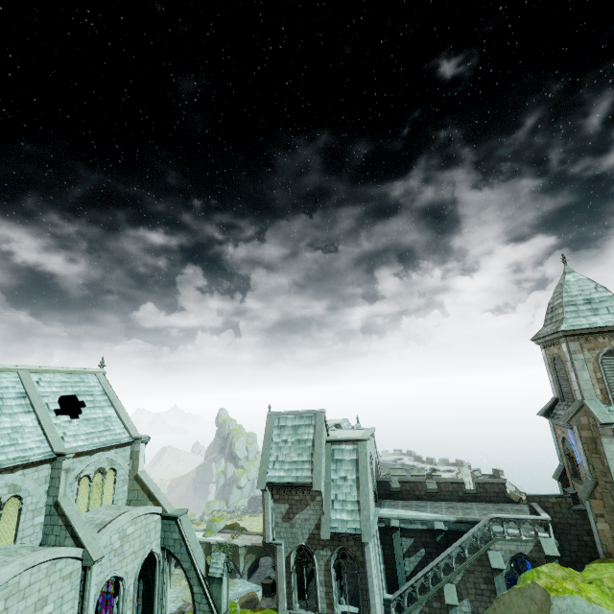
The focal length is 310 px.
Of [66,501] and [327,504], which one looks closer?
[66,501]

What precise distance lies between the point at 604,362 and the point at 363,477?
19176 millimetres

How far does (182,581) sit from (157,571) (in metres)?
38.9

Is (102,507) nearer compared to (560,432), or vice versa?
(102,507)

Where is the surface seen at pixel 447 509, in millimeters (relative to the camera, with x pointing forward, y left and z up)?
(25375, -11617, -16771)

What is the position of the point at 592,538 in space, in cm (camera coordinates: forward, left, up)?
(2105, -1957, -1588)

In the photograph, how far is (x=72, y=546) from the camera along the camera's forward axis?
677 inches

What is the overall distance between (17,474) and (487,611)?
969 inches

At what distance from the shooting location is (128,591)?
746 inches

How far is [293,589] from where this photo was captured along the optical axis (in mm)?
23234

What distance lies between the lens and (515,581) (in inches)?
961

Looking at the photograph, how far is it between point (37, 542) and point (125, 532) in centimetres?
446

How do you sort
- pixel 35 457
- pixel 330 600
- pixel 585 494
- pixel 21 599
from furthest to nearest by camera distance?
1. pixel 330 600
2. pixel 585 494
3. pixel 35 457
4. pixel 21 599

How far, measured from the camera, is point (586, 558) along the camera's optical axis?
20922 millimetres

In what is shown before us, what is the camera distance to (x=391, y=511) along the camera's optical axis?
84.7 feet

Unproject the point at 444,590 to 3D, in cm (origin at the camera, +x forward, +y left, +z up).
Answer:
(2066, -926, -1907)

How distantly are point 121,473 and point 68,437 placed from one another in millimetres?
4978

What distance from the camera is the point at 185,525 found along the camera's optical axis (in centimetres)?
2180

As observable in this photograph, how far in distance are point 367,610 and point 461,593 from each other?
6.52 metres

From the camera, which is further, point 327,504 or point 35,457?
point 327,504

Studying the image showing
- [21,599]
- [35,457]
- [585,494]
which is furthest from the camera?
[585,494]

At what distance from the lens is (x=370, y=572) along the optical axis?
2164 centimetres

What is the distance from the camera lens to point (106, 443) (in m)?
22.3
